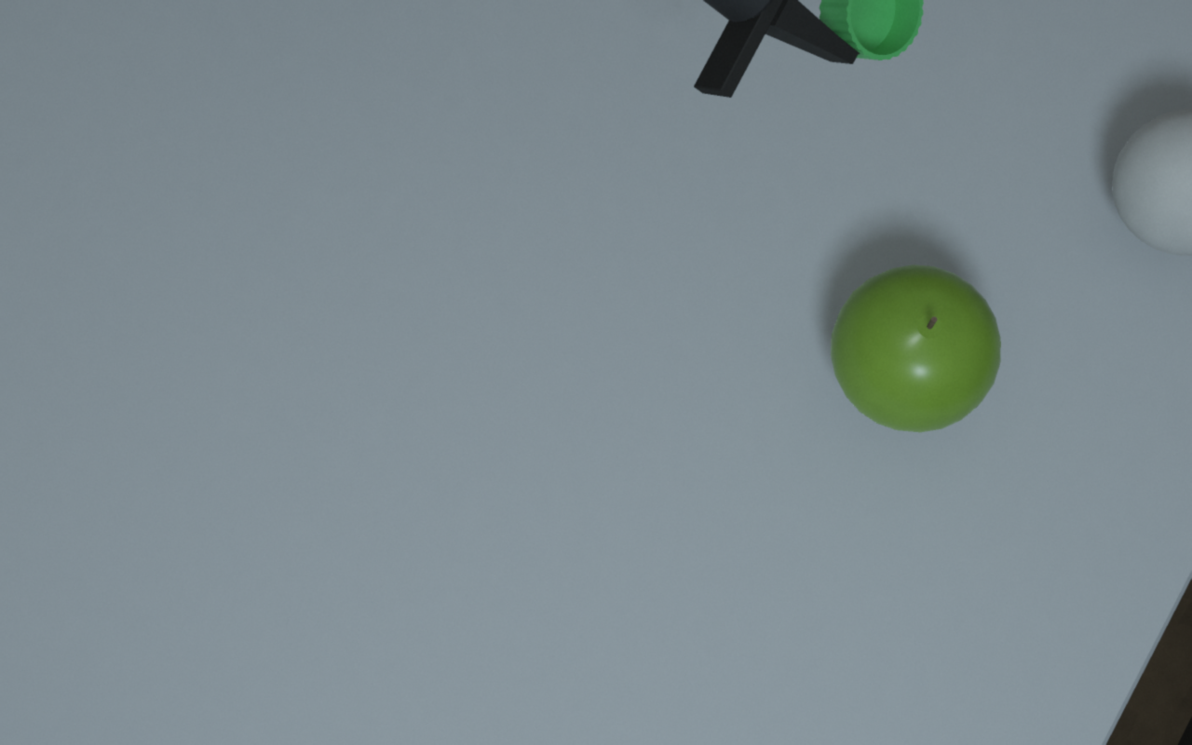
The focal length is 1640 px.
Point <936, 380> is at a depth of 697 mm.
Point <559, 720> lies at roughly 723 mm from the camera.
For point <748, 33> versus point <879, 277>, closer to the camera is point <748, 33>.
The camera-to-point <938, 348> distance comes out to 696 mm.
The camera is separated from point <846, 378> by 718 mm.
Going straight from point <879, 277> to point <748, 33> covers 146 mm.
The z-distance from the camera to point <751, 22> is 626 mm.
